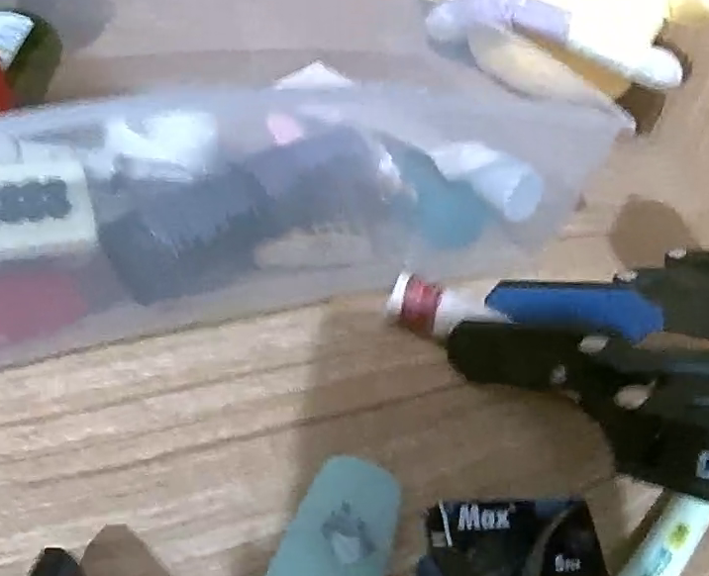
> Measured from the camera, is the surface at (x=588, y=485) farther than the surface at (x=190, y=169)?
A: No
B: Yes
B
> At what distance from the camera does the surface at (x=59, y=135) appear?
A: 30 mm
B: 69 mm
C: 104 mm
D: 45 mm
C
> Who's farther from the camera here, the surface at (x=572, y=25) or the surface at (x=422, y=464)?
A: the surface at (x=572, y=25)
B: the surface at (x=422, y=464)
A
